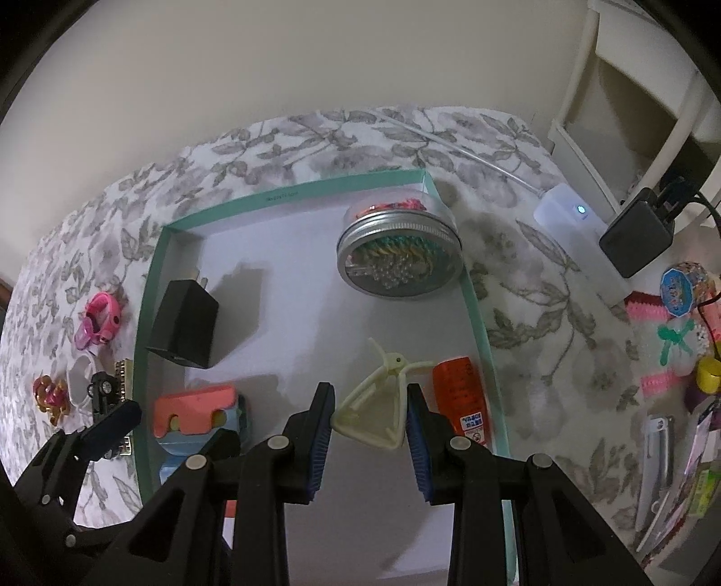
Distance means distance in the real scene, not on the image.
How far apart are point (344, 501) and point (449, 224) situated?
0.164 metres

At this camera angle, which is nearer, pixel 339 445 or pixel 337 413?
pixel 337 413

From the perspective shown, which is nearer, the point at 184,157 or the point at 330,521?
the point at 330,521

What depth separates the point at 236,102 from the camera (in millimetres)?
259

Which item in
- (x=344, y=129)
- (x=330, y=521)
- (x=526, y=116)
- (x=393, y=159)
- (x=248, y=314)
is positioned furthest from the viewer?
(x=526, y=116)

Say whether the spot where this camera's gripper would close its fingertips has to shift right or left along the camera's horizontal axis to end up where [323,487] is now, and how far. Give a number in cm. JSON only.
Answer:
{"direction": "left", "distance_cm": 2.6}

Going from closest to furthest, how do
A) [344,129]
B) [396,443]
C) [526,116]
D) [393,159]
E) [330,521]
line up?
[396,443] → [330,521] → [393,159] → [344,129] → [526,116]

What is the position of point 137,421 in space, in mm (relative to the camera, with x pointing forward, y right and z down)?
(127, -150, 68)

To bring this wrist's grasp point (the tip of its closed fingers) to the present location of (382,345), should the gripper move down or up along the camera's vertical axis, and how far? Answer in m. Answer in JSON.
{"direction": "up", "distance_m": 0.020}

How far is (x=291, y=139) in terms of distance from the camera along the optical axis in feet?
0.856

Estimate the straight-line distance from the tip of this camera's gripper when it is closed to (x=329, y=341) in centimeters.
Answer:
5.4

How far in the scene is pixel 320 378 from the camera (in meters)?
0.165

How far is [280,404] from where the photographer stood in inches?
6.29

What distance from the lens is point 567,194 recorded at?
18.2 centimetres

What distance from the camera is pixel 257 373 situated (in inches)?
6.59

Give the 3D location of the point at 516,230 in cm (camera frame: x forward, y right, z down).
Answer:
(20.2, 12.8, -7.4)

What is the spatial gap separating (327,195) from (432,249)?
0.112 m

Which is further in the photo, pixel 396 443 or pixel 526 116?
pixel 526 116

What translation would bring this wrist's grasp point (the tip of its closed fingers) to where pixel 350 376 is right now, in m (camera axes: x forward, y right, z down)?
(0.035, -0.010, -0.001)

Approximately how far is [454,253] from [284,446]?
11.5cm

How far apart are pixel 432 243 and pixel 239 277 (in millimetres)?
144

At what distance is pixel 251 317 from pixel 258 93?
308 mm

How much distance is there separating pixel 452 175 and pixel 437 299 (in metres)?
0.135

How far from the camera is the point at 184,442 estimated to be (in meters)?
0.131

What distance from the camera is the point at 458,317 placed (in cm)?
17.5

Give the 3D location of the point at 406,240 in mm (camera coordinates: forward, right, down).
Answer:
(130, 20, -37)

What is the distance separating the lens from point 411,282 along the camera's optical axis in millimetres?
158
